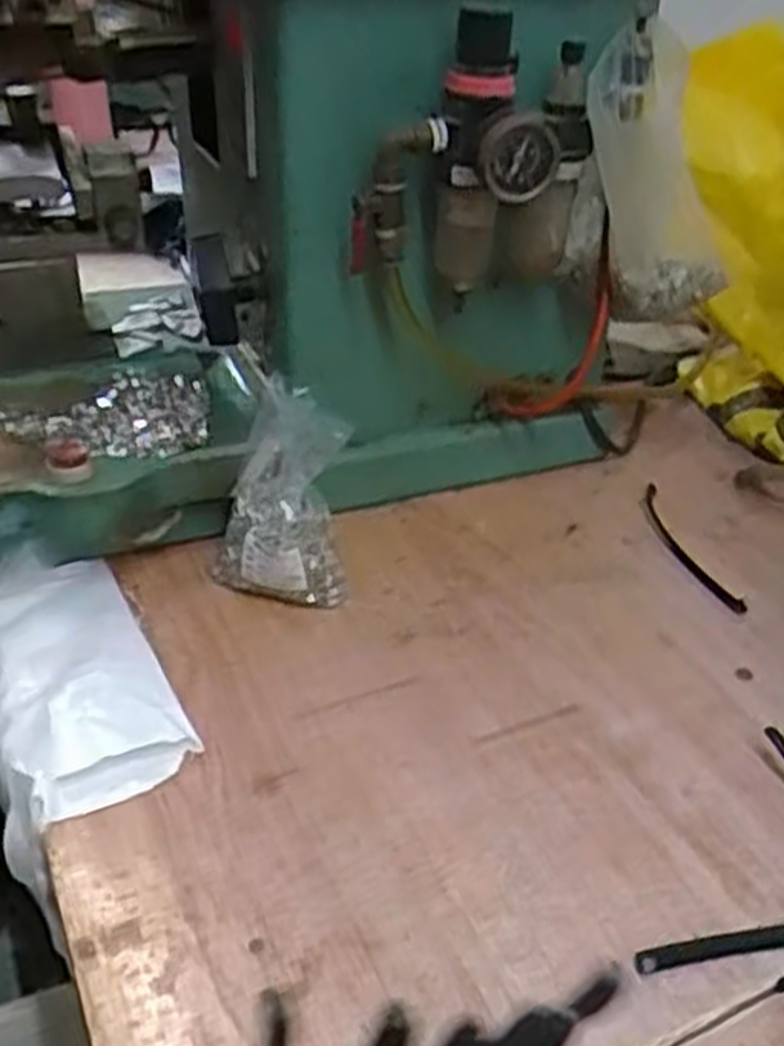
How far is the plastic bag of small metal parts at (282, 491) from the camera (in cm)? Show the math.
Edges: (309, 394), (265, 598)
Actual size: about 11.6 cm
Size in pixels = sqrt((309 - 265)^2 + (598 - 394)^2) = 209 px
Focal length: about 1040 px
Distance = focal length * actual size / size in pixels = 1040 * 11.6 / 209 = 57.7 cm
